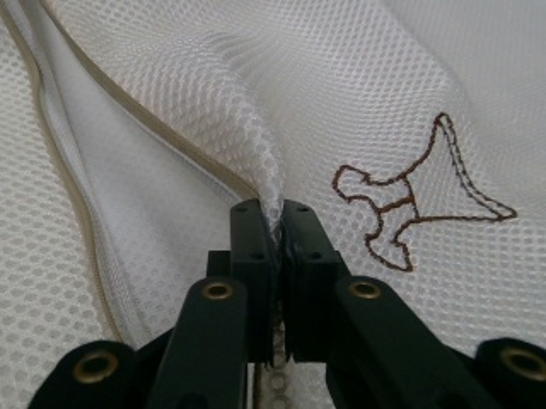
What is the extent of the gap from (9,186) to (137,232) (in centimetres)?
4.3

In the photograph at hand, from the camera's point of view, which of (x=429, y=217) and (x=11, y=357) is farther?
(x=429, y=217)

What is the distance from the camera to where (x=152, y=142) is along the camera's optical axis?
5.61 inches

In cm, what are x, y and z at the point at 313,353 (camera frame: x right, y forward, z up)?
(0.8, 7.8, -3.1)

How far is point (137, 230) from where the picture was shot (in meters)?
0.12

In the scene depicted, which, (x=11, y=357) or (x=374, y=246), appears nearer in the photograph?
(x=11, y=357)

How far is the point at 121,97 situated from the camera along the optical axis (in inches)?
5.78

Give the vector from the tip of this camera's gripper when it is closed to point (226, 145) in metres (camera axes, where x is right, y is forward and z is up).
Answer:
(-0.015, 0.015, 0.027)

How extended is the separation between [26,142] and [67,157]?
15mm

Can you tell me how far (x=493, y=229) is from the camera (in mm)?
180

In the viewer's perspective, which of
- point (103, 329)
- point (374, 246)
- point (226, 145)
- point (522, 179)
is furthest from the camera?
point (522, 179)

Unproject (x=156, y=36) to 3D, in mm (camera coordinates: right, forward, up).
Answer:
(-58, 177, 83)

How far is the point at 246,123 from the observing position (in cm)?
12.2

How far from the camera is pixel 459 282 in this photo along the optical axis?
0.535ft

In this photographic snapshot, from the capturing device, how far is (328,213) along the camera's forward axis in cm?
16.4

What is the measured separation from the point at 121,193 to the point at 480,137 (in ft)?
0.62

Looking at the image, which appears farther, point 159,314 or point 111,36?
point 111,36

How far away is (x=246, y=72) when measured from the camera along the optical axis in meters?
0.18

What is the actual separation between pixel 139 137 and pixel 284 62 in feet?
0.31

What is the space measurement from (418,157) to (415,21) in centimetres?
11.6

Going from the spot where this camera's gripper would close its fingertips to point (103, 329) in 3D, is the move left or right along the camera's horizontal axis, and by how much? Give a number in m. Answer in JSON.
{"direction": "left", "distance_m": 0.042}

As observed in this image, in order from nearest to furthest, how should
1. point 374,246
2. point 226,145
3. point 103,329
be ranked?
point 103,329 → point 226,145 → point 374,246

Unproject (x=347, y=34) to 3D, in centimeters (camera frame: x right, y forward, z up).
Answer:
(4.0, 20.9, 9.4)

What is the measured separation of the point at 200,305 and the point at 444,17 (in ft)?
0.88

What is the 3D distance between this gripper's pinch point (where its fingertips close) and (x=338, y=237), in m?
0.06

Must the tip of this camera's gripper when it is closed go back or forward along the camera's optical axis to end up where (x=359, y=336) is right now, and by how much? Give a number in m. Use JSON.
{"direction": "back", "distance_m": 0.053}

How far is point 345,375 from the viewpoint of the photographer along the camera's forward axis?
0.07 m
